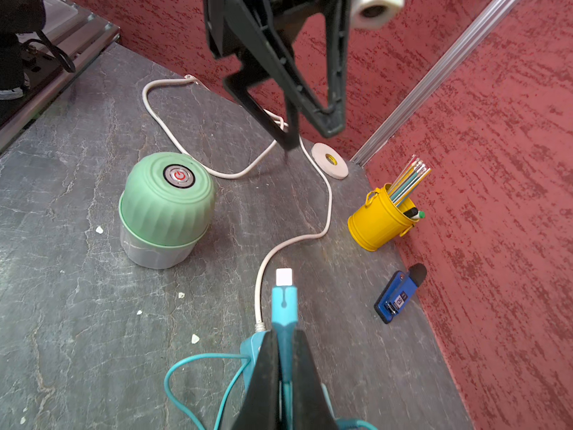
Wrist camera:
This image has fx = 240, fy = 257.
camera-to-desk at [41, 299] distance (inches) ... 9
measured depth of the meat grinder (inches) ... 9
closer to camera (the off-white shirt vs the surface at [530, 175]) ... not in this picture
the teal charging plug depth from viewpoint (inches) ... 4
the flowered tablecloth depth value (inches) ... no flowered tablecloth in view
